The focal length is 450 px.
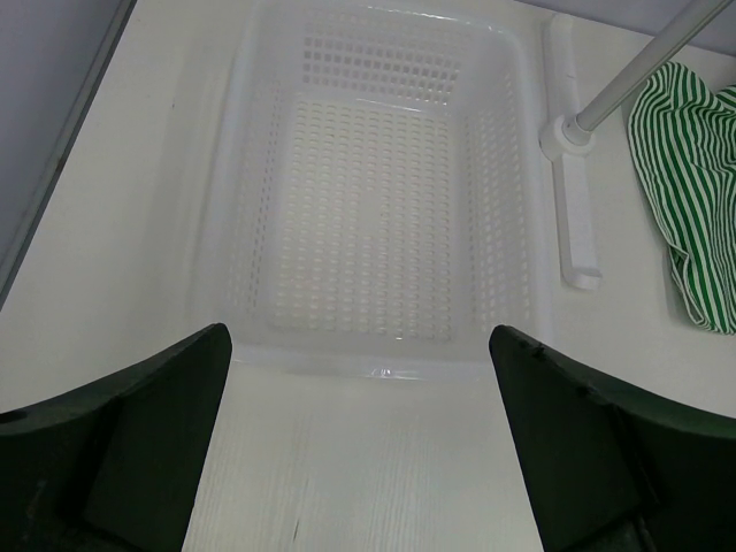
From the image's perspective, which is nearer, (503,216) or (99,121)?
(503,216)

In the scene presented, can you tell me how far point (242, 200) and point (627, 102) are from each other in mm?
506

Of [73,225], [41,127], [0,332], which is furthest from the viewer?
[41,127]

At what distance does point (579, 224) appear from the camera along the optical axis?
477 mm

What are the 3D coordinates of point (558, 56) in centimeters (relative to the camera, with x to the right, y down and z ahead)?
(23.7, -28.0, 55.7)

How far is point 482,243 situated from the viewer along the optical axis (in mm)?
430

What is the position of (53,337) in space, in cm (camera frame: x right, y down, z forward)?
(-27.0, 4.9, 37.8)

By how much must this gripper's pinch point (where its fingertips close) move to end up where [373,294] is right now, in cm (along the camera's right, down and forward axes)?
(0.5, -0.5, 28.3)

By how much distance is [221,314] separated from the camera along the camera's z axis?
31.8 cm

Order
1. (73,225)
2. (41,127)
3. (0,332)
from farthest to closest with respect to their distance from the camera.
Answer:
(41,127)
(73,225)
(0,332)

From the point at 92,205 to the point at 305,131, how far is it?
0.219 metres

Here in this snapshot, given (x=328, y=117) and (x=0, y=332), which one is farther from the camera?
(x=328, y=117)

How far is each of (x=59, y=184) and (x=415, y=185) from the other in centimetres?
34.9

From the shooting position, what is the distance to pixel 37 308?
1.258ft

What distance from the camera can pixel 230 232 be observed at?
34.3 centimetres

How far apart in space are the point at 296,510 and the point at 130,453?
0.320 metres

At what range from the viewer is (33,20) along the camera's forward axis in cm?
41.1

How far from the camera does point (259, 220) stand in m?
0.407

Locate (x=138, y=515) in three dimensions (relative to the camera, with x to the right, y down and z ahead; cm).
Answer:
(-4.7, 4.8, 8.9)

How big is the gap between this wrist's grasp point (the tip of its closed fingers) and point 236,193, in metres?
0.245

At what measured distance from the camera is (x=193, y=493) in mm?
118

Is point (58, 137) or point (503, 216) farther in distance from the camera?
point (58, 137)

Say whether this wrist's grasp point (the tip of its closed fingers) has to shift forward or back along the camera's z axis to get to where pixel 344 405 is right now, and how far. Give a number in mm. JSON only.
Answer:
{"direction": "forward", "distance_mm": 249}

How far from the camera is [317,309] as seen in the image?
1.376ft

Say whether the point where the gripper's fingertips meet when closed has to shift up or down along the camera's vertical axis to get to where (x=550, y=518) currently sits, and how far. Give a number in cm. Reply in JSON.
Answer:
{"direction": "down", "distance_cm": 3.7}

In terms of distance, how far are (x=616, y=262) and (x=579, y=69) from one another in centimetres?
26.8

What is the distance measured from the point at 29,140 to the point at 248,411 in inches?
13.24
